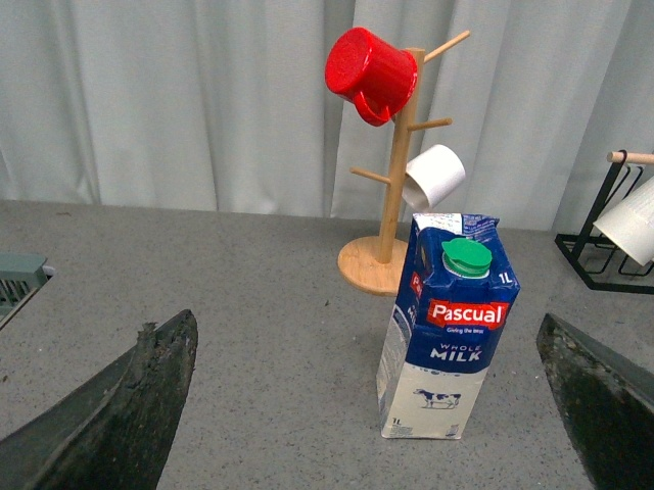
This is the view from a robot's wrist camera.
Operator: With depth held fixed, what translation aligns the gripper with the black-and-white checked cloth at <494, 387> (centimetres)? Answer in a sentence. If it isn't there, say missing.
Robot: missing
